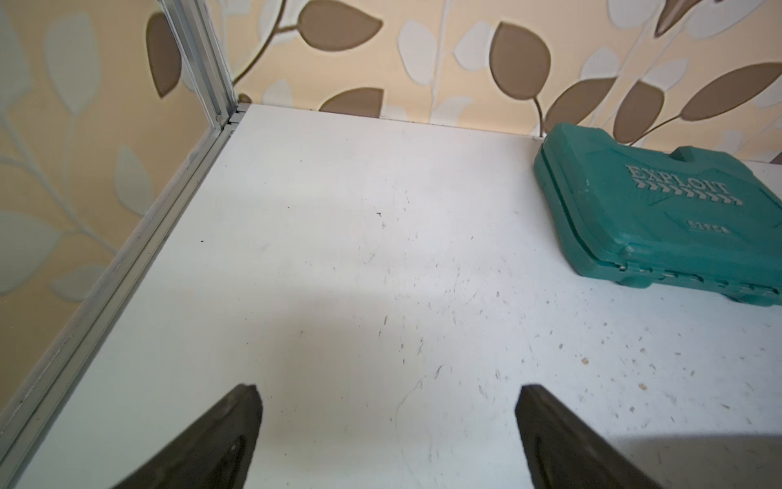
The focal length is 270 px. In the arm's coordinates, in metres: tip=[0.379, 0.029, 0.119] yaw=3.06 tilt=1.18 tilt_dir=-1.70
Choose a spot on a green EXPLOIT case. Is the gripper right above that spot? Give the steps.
Green EXPLOIT case: at (677, 218)
Going straight down, the gripper lands at: (370, 442)
Offset right in the image ≈ 0.278 m
Offset up in the image ≈ 0.159 m
Image right, in the arm's axes = (cos(yaw), sin(yaw)) = (cos(3.06), sin(3.06)) = (-0.997, 0.082)
Image up, in the arm's axes = (-sin(yaw), cos(yaw)) = (-0.082, -0.997)
Move = offset right * image right + offset up * image up = 0.278 * (-0.997, 0.082) + 0.159 * (-0.082, -0.997) = (-0.290, -0.136) m
New position = tip + move = (0.379, 0.029) + (-0.290, -0.136) = (0.089, -0.107) m
Length of the move = sqrt((-0.290)^2 + (-0.136)^2) = 0.320 m
Lined up (within 0.02 m)? 0.320 >= 0.02, so no
